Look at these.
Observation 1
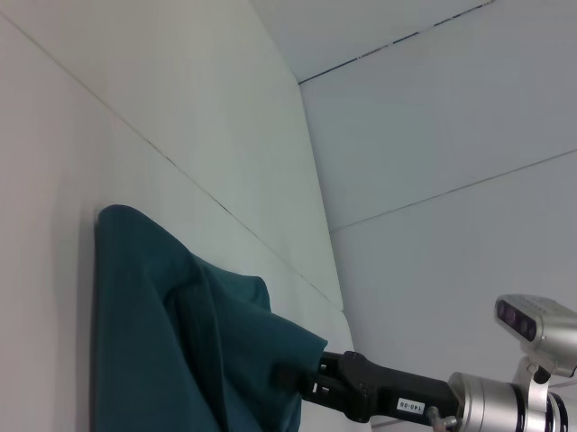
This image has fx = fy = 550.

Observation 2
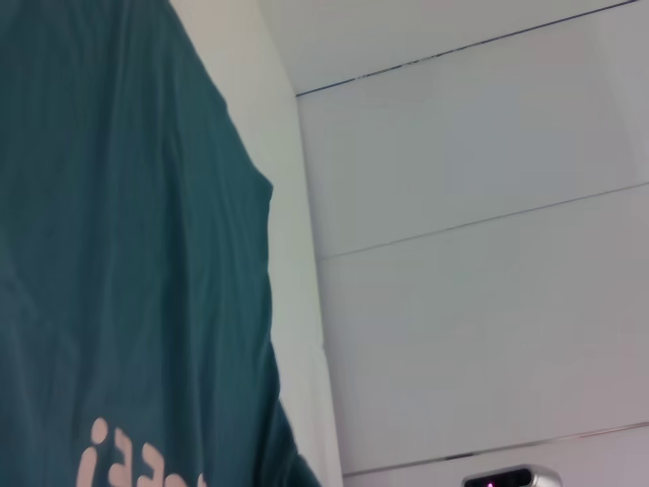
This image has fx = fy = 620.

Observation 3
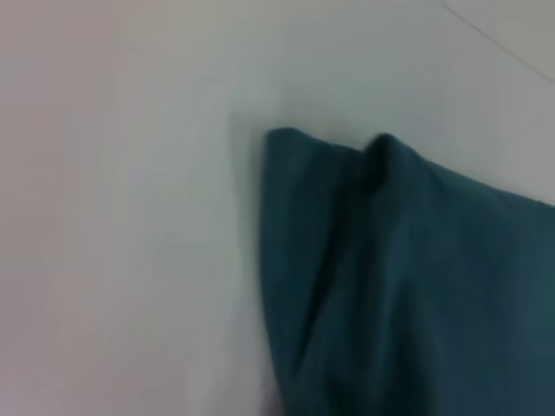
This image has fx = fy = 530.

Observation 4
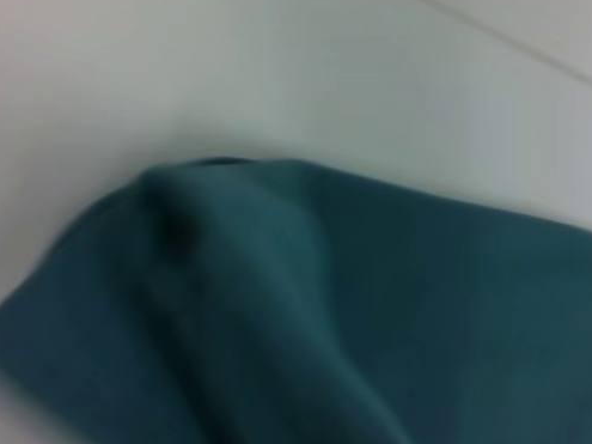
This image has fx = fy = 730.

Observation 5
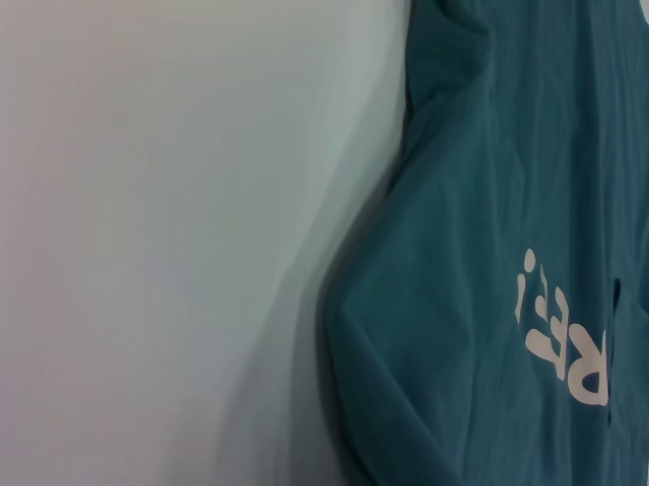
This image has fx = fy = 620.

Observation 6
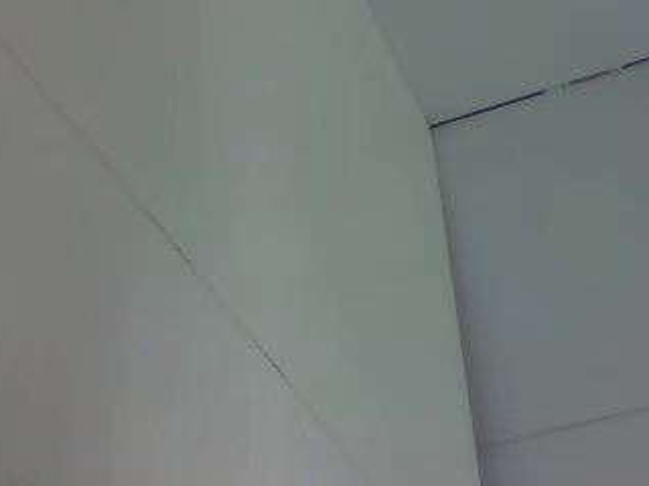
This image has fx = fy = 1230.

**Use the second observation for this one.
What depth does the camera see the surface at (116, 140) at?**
457 mm

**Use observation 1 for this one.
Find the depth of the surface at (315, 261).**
937 mm

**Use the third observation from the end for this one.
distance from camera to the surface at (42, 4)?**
264 mm

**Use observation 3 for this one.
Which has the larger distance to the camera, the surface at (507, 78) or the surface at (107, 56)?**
the surface at (507, 78)

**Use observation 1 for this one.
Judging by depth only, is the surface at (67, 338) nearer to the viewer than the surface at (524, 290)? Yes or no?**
yes

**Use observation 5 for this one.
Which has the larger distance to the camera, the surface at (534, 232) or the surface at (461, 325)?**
the surface at (534, 232)

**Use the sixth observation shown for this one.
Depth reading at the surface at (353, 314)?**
865 mm

